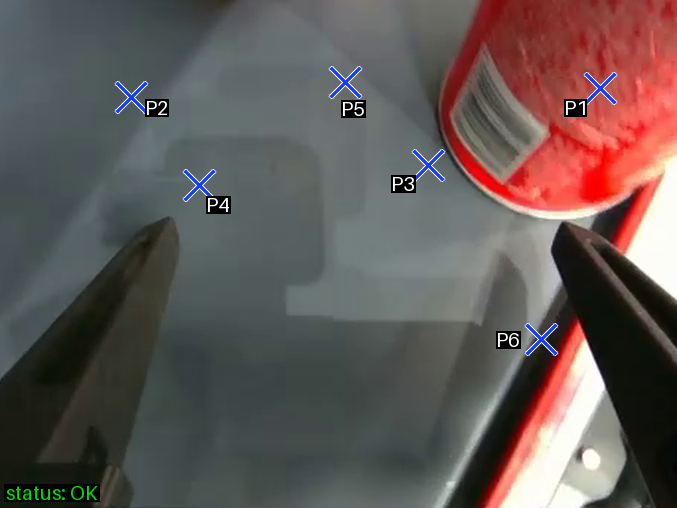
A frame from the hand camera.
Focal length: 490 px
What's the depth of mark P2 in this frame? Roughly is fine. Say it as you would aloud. sixteen centimetres
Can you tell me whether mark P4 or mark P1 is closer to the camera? mark P1
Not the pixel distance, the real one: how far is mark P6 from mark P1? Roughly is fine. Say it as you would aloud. seven centimetres
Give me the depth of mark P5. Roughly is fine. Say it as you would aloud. sixteen centimetres
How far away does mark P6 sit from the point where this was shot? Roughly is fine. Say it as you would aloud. fourteen centimetres
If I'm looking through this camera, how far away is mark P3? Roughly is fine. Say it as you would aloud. fifteen centimetres
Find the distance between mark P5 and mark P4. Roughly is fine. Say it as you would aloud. six centimetres
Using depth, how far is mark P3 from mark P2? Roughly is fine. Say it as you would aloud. ten centimetres
